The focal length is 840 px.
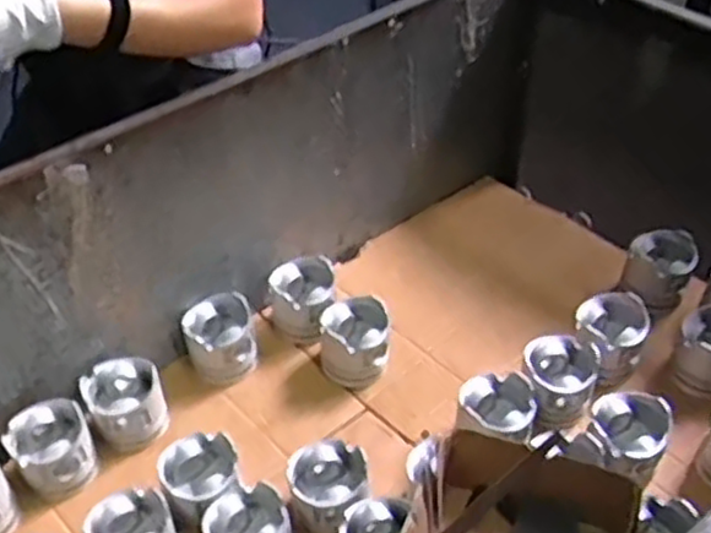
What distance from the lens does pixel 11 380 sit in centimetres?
98.7

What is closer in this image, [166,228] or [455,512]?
[455,512]

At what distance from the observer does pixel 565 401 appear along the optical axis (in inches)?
40.17

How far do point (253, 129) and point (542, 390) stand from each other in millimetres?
479

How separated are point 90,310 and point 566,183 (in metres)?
0.845

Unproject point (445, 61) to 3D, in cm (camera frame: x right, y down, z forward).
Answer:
(12.7, -28.7, 122.1)

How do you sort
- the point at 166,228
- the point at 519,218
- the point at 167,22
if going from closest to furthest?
the point at 167,22 < the point at 166,228 < the point at 519,218

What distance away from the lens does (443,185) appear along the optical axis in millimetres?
1369

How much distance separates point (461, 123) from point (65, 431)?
74.1 centimetres

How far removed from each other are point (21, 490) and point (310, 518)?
0.349 metres

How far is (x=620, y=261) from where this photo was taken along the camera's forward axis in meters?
1.181

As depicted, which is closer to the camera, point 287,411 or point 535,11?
point 287,411

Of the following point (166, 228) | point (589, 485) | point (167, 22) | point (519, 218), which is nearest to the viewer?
point (589, 485)

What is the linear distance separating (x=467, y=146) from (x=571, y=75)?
187 mm

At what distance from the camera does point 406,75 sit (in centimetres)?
118.3

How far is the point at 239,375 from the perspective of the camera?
1136 millimetres

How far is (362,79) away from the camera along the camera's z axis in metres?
1.120

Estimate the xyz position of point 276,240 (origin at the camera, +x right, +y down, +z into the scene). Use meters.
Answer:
(-0.110, -0.035, 1.186)

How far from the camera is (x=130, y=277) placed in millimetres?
1035

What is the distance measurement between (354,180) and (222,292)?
25.1 cm

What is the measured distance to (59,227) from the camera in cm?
92.6

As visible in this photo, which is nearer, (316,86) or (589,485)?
(589,485)

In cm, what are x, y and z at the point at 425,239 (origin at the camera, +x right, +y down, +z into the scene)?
(10.9, -4.1, 131.7)
